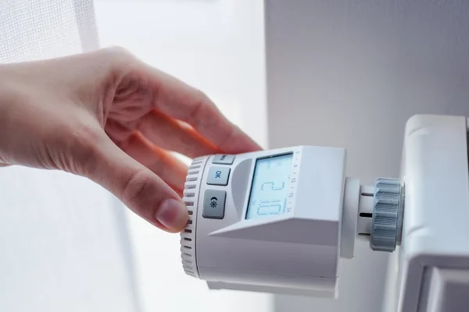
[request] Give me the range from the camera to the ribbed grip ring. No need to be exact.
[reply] About 39 cm.
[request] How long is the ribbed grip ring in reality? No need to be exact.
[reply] About 3 cm.
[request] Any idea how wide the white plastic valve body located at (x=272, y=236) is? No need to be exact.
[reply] About 6 cm.
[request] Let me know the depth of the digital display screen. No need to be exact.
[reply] About 40 cm.
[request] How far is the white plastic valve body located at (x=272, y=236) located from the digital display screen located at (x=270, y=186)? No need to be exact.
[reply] About 3 cm.
